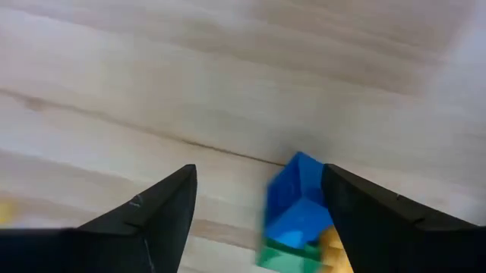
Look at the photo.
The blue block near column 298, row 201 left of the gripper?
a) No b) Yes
a) No
